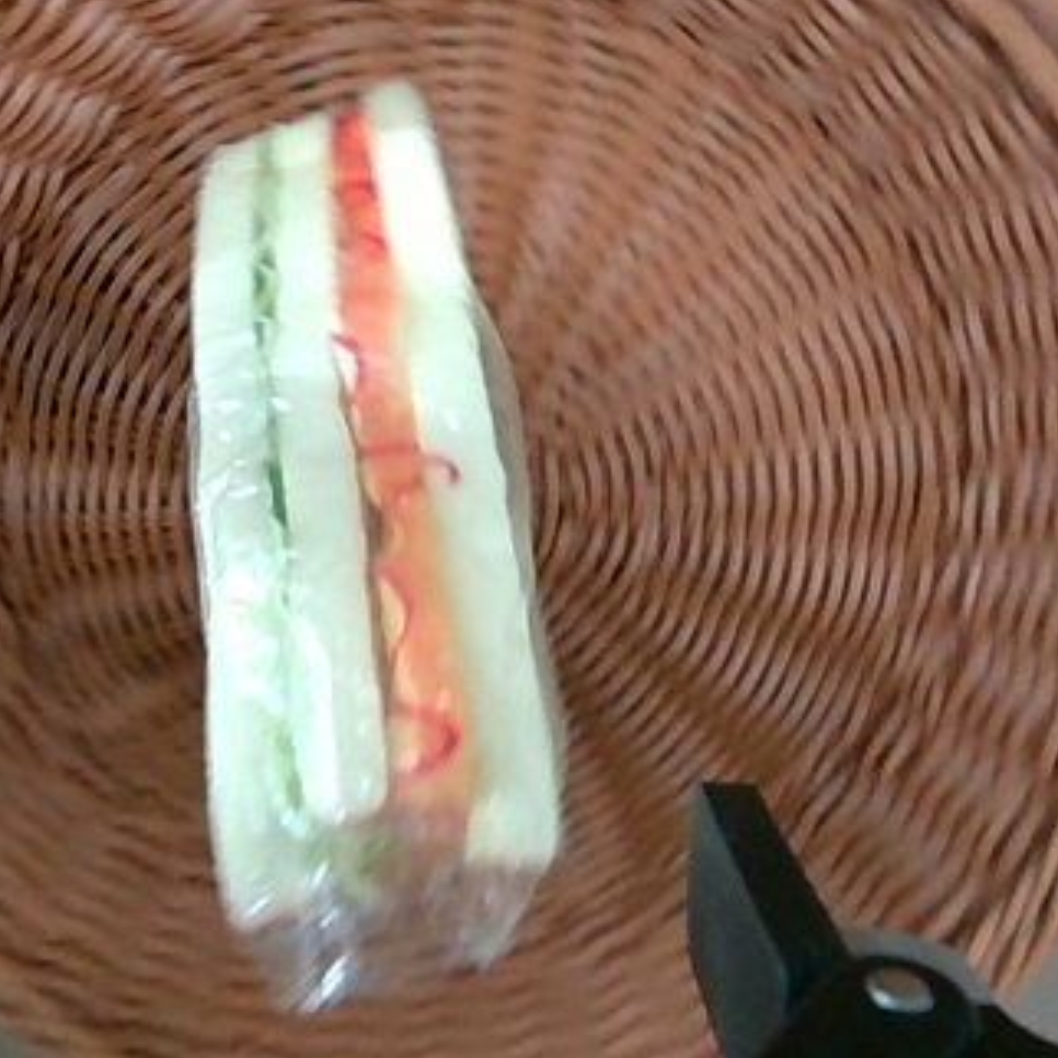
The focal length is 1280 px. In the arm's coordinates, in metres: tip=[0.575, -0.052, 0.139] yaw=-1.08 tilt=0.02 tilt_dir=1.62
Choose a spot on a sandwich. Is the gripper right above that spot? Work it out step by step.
Sandwich: at (359, 540)
Going straight down, the gripper lands at: (333, 755)
Offset right in the picture ≈ 0.003 m
Offset up in the picture ≈ 0.025 m
Picture right, in the arm's axes = (cos(yaw), sin(yaw)) = (cos(-1.08), sin(-1.08)) = (0.471, -0.882)
Picture up, in the arm's axes = (-sin(yaw), cos(yaw)) = (0.882, 0.471)
Move = offset right × picture right + offset up × picture up = 0.003 × (0.471, -0.882) + 0.025 × (0.882, 0.471) = (0.023, 0.009) m
New position = tip + move = (0.575, -0.052) + (0.023, 0.009) = (0.598, -0.043) m
Distance to move = √(0.023² + 0.009²) = 0.025 m
Lined up (within 0.02 m)? 0.025 ≥ 0.02, so no
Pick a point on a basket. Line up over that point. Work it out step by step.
Basket: at (836, 379)
Going straight down, the gripper lands at: (333, 755)
Offset right in the picture ≈ 0.102 m
Offset up in the picture ≈ 0.036 m
Picture right, in the arm's axes = (cos(yaw), sin(yaw)) = (cos(-1.08), sin(-1.08)) = (0.471, -0.882)
Picture up, in the arm's axes = (-sin(yaw), cos(yaw)) = (0.882, 0.471)
Move = offset right × picture right + offset up × picture up = 0.102 × (0.471, -0.882) + 0.036 × (0.882, 0.471) = (0.080, -0.073) m
New position = tip + move = (0.575, -0.052) + (0.080, -0.073) = (0.655, -0.125) m
Distance to move = √(0.080² + (-0.073)²) = 0.108 m
Lined up already (within 0.02 m)? 0.108 ≥ 0.02, so no
